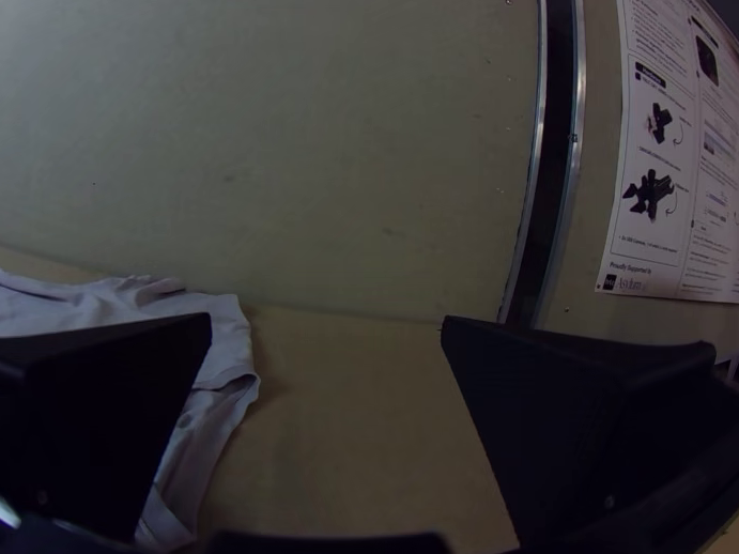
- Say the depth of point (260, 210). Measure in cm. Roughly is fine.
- 53 centimeters
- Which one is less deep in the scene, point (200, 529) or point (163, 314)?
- point (200, 529)
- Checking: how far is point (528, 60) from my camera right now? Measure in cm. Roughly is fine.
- 53 centimeters
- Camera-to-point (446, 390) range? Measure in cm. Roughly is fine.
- 41 centimeters
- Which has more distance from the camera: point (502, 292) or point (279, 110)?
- point (502, 292)
